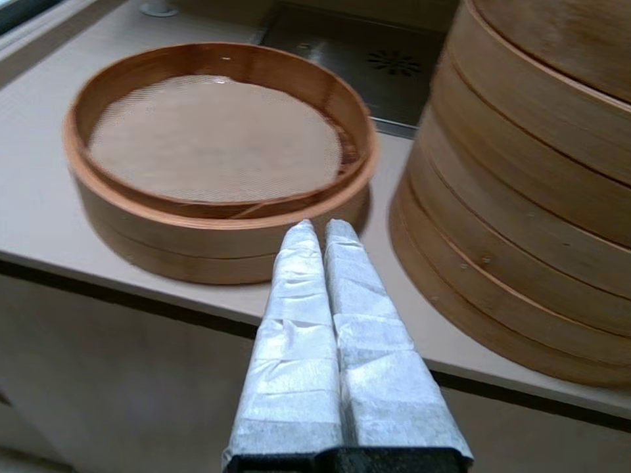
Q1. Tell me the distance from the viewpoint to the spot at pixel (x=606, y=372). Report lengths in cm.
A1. 27.9 cm

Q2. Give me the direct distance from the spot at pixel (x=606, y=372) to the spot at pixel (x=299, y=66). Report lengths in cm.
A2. 35.0 cm

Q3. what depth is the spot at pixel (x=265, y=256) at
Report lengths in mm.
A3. 289 mm

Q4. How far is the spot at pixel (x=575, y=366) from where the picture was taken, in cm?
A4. 27.9 cm

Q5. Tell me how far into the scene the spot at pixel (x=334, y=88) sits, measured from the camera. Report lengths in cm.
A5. 40.0 cm

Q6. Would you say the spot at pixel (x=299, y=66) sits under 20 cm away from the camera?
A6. no

